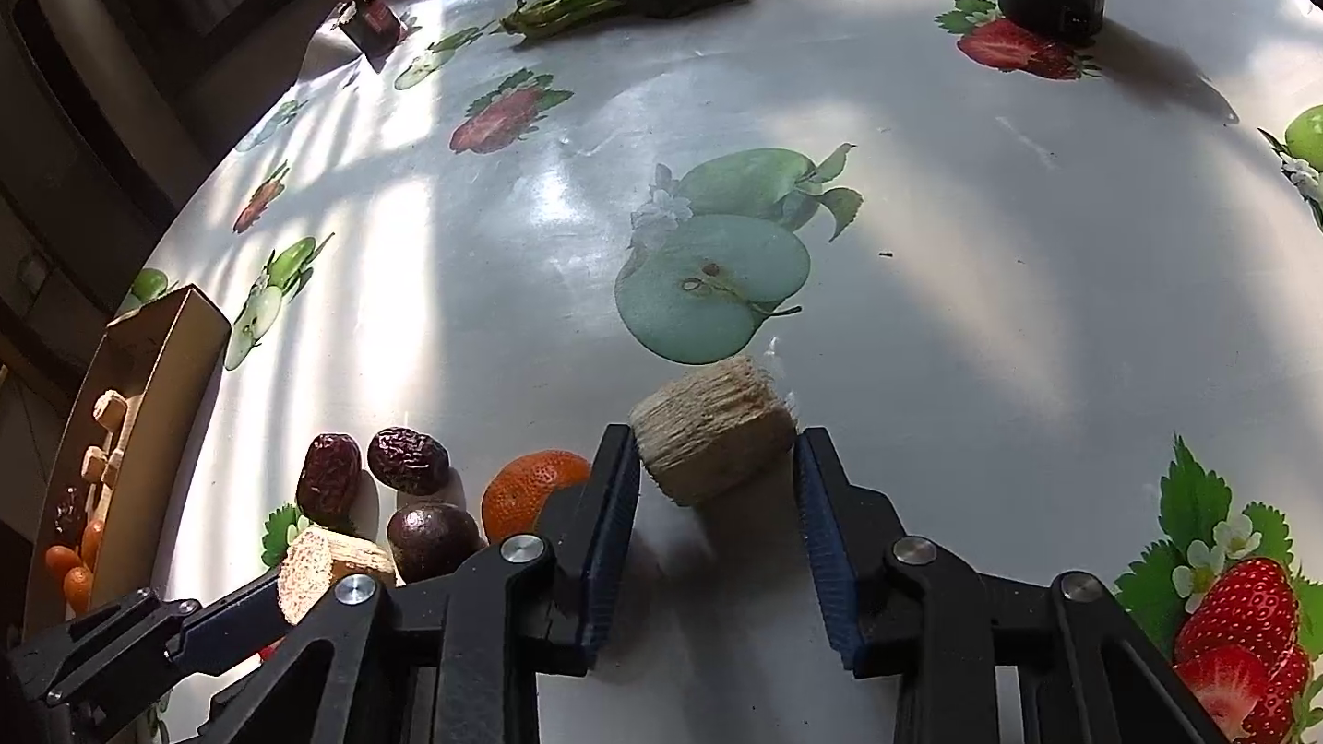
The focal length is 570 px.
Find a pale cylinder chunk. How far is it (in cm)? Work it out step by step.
Position in the image: (717, 425)
Endpoints: (644, 463), (777, 397)
Size in pixels = sqrt((777 - 644)^2 + (463 - 397)^2) = 148 px
True size: about 3.0 cm
Depth = focal length * true size / size in pixels = 570 * 3.0 / 148 = 11.6 cm
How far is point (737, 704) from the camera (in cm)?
9.7
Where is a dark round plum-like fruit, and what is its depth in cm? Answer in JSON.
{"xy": [435, 537], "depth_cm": 12.0}
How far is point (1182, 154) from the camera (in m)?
0.152
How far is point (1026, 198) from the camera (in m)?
0.160
